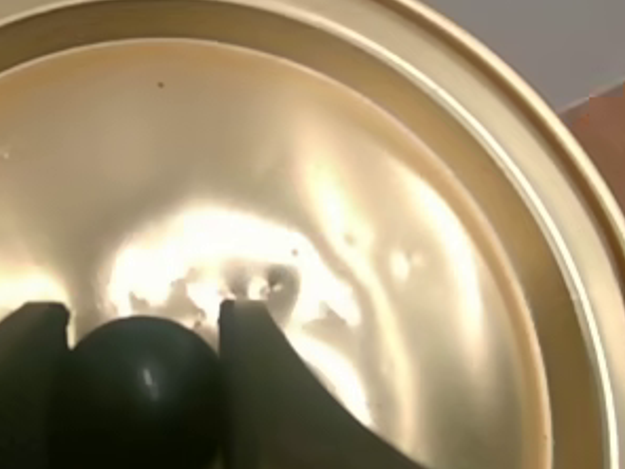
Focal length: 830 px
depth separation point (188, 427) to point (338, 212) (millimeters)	28
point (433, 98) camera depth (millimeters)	144
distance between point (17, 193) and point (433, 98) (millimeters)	75
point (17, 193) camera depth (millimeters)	142
